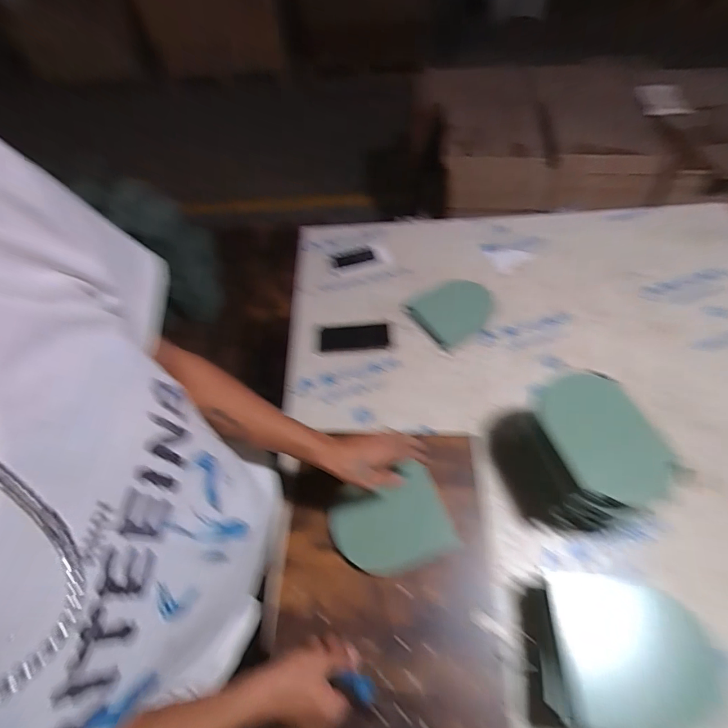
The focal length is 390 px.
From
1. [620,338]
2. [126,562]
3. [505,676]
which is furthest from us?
[620,338]

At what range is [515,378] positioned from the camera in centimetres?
77.3

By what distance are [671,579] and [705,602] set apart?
41mm

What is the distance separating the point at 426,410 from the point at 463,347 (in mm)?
177

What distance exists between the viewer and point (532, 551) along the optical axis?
0.60 m

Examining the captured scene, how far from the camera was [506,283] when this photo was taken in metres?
0.92

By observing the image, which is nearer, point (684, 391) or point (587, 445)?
point (587, 445)

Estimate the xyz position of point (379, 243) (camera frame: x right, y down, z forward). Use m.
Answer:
(0.040, -0.314, 1.027)

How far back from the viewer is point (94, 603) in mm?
215

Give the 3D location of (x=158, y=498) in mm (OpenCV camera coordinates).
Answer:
(-137, 90, 263)

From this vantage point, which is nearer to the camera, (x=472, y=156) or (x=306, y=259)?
(x=306, y=259)

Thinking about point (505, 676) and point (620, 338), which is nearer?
point (505, 676)

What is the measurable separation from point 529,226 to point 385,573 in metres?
0.89

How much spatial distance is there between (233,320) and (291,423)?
1.16 metres

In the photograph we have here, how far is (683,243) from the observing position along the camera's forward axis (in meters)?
0.93

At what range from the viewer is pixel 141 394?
265 millimetres

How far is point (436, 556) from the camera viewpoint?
59.4cm

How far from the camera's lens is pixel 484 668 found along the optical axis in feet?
1.71

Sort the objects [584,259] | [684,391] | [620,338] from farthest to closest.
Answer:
1. [584,259]
2. [620,338]
3. [684,391]

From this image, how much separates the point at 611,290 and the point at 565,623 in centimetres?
70.4

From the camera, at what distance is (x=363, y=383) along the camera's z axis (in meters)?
0.79

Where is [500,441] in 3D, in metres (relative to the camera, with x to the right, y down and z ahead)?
(0.242, 0.137, 0.698)

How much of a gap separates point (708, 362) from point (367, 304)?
27.35 inches
